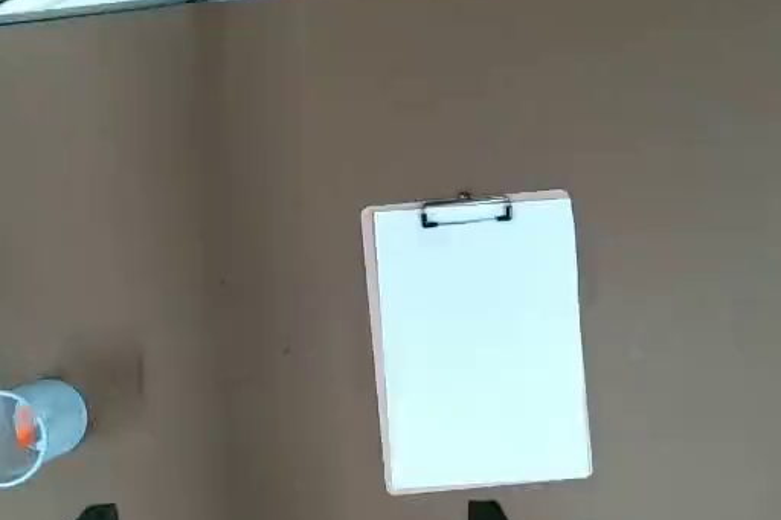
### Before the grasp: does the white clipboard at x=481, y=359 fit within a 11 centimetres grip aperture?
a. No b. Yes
a

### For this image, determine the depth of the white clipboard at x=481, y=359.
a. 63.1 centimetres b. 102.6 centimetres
a

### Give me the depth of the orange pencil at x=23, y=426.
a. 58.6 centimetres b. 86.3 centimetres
a

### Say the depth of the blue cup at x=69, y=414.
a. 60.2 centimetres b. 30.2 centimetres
a

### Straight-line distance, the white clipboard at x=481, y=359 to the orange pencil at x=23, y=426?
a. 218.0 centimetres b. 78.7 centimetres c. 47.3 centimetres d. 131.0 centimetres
c

